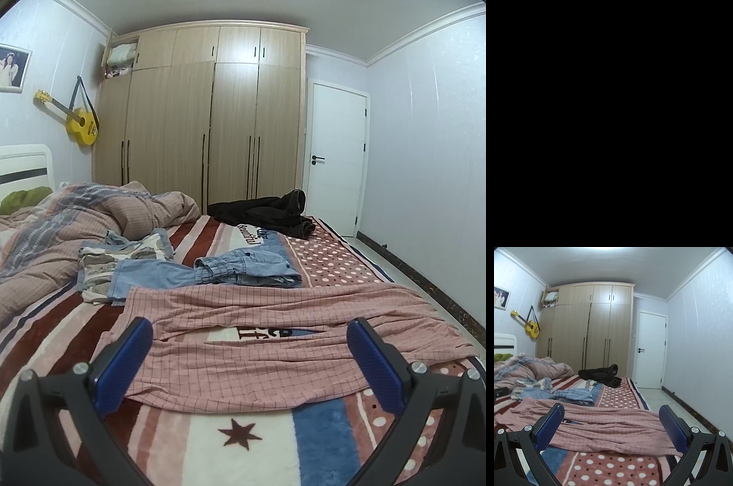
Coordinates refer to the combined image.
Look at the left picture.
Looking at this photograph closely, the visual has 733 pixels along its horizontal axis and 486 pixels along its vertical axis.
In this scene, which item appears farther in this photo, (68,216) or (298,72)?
(298,72)

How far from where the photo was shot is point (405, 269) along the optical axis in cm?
183.6

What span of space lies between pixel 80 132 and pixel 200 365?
2316 mm

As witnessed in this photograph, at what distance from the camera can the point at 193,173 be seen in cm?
205.6

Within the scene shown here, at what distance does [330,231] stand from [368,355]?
1.143 meters

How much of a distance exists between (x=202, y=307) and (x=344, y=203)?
2.738 metres

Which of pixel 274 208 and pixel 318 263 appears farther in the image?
pixel 274 208

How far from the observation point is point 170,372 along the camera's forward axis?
315 mm

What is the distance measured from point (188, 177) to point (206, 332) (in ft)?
6.145

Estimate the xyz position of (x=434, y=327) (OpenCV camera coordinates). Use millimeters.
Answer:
(445, 193, 369)

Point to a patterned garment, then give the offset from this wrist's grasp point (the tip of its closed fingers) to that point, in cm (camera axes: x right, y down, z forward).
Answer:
(110, 269), offset (-38.5, 3.3, 45.0)

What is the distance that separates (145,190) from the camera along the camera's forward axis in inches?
51.93

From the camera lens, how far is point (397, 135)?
185.1 cm

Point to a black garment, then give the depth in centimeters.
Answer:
(271, 213), 112.6 centimeters

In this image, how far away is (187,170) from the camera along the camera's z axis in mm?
2042

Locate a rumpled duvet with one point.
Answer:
[46,240]

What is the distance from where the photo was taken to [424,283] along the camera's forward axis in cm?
153.5

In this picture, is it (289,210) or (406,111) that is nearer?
(289,210)

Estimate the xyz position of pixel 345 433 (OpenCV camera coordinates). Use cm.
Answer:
(13.5, 25.4, 20.4)

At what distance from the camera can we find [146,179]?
80.96 inches
